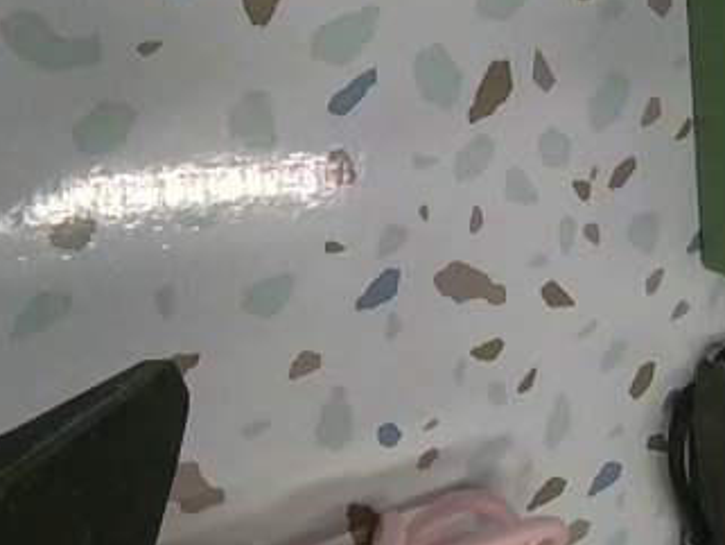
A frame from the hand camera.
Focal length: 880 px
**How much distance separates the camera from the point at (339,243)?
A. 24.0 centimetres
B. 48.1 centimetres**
A.

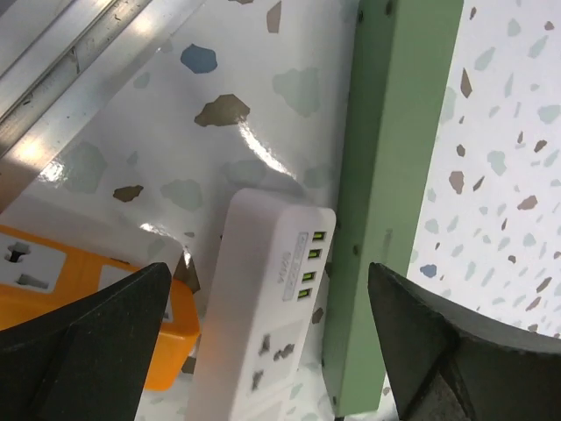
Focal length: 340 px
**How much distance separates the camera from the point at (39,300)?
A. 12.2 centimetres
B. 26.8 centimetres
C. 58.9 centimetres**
A.

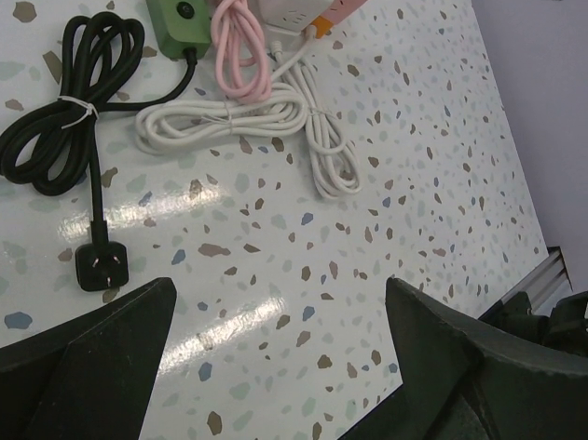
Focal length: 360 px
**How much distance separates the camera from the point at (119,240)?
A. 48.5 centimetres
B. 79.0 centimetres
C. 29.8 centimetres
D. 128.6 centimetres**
C.

